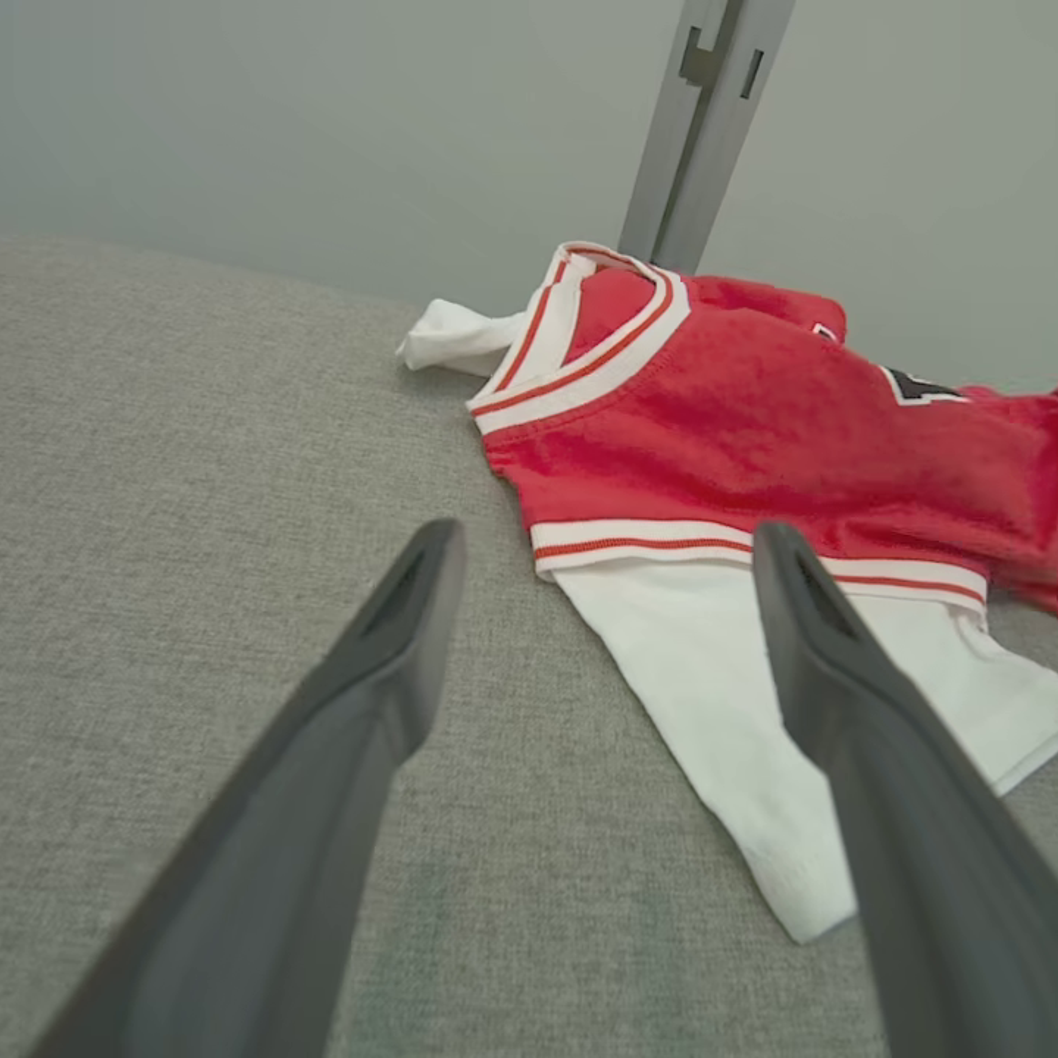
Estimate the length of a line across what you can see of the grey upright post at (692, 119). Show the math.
Physical size ≈ 8.1 cm
Edge pixels: (655, 106), (746, 139)
Size in the image = √((746 − 655)² + (139 − 106)²) = 97 px
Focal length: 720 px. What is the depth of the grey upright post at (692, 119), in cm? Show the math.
Distance from the camera = focal length × physical size / size in the image = 720 × 8.1 / 97 = 60.1 cm
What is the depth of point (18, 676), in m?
0.159
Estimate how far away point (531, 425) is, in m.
0.255
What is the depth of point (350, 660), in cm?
7.8
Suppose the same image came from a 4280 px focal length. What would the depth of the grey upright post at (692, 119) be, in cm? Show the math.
Distance from the camera = focal length × physical size / size in the image = 4280 × 8.1 / 97 = 357.4 cm
